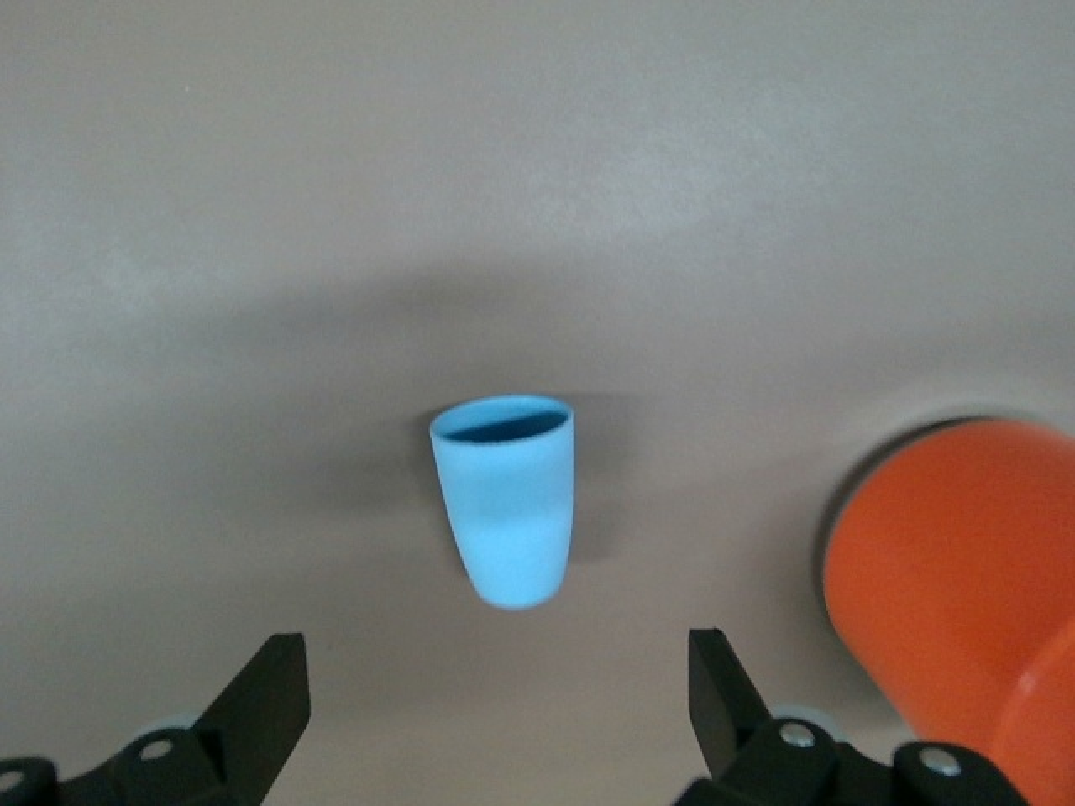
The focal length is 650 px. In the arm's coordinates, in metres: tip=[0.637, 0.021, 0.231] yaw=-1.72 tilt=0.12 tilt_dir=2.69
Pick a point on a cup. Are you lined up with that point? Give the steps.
Cup: at (501, 449)
Spot straight below the gripper: (529, 445)
Offset right in the picture: about -0.014 m
Offset up in the picture: about -0.001 m
Picture right, in the arm's axes = (cos(yaw), sin(yaw)) = (cos(-1.72), sin(-1.72)) = (-0.149, -0.989)
Picture up, in the arm's axes = (-sin(yaw), cos(yaw)) = (0.989, -0.149)
Move = offset right * picture right + offset up * picture up = -0.014 * (-0.149, -0.989) + (-0.001) * (0.989, -0.149) = (0.001, 0.014) m
Goal = tip + move = (0.637, 0.021) + (0.001, 0.014) = (0.638, 0.035) m
Distance to move = sqrt(0.001^2 + 0.014^2) = 0.014 m
Lined up (within 0.02 m)? 0.014 < 0.02, so yes
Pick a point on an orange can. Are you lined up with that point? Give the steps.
Orange can: at (949, 561)
Spot straight below the gripper: (529, 445)
Offset right in the picture: about 0.198 m
Offset up in the picture: about -0.047 m
Picture right, in the arm's axes = (cos(yaw), sin(yaw)) = (cos(-1.72), sin(-1.72)) = (-0.149, -0.989)
Picture up, in the arm's axes = (-sin(yaw), cos(yaw)) = (0.989, -0.149)
Move = offset right * picture right + offset up * picture up = 0.198 * (-0.149, -0.989) + (-0.047) * (0.989, -0.149) = (-0.076, -0.189) m
Goal = tip + move = (0.637, 0.021) + (-0.076, -0.189) = (0.561, -0.168) m
Distance to move = sqrt((-0.076)^2 + (-0.189)^2) = 0.204 m
Lined up (within 0.02 m)? 0.204 >= 0.02, so no
